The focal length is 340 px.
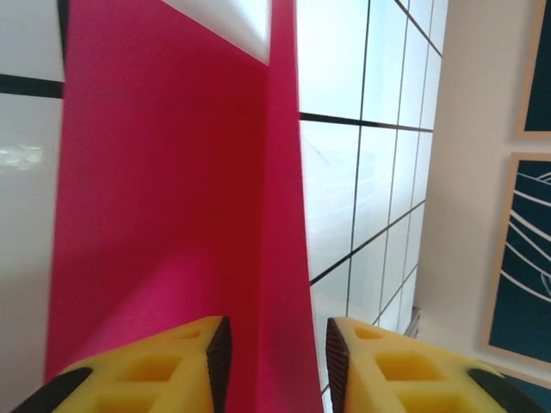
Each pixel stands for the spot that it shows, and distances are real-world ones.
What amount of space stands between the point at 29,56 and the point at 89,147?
2.3 centimetres

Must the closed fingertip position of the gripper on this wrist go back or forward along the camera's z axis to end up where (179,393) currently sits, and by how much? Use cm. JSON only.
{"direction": "back", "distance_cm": 3.5}

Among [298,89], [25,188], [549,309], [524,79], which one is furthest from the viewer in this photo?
[549,309]

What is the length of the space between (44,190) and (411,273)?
0.495m

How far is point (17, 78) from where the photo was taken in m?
0.074

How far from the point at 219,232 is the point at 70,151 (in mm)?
64

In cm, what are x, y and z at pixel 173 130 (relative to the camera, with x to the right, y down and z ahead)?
(-3.3, -2.5, 11.1)

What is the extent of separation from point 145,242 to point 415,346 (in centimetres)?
8.1

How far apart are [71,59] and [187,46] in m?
0.038

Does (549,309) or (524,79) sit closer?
(524,79)

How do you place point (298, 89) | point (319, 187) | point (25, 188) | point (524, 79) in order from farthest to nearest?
1. point (524, 79)
2. point (319, 187)
3. point (298, 89)
4. point (25, 188)

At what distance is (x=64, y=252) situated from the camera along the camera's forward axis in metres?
0.087

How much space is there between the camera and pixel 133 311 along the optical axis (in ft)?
0.352

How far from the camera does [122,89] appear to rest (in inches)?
3.71

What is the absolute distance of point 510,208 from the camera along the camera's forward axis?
0.502m

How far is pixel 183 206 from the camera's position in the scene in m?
0.118

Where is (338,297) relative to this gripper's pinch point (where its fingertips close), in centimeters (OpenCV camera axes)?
(4.8, 3.3, 16.5)

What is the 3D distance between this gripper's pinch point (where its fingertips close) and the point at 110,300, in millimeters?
51

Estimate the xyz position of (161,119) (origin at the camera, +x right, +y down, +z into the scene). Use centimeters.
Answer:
(-3.5, -2.8, 10.6)

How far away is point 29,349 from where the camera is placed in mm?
84

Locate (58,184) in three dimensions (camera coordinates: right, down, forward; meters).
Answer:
(-0.053, -0.006, 0.084)

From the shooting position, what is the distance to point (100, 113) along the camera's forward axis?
0.295ft

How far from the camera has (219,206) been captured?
13.4 cm

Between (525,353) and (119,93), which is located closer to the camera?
(119,93)

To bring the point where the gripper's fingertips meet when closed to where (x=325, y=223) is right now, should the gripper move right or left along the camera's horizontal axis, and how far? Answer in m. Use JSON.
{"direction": "right", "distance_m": 0.031}

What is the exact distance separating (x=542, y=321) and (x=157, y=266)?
0.612m
